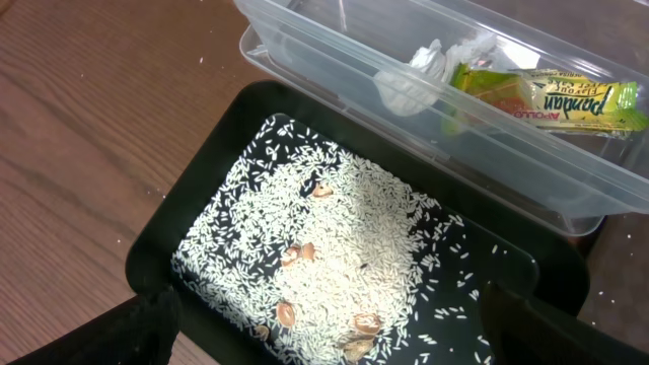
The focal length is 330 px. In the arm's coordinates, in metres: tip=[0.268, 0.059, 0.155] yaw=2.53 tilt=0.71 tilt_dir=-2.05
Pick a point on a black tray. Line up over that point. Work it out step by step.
Black tray: at (163, 233)
Spot straight below the gripper: (349, 279)
Offset right in the picture ≈ -0.144 m
Offset up in the picture ≈ 0.032 m
Picture right, in the arm's axes = (cos(yaw), sin(yaw)) = (cos(2.53), sin(2.53)) = (-0.819, 0.574)
Picture up, in the arm's axes = (-sin(yaw), cos(yaw)) = (-0.574, -0.819)
Move = offset right · picture right + offset up · picture up = -0.144 · (-0.819, 0.574) + 0.032 · (-0.574, -0.819) = (0.100, -0.109) m
Target = tip + move = (0.268, 0.059) + (0.100, -0.109) = (0.368, -0.050) m
Distance to move = √(0.100² + (-0.109)²) = 0.148 m
Already lined up (within 0.02 m)? 0.148 ≥ 0.02, so no
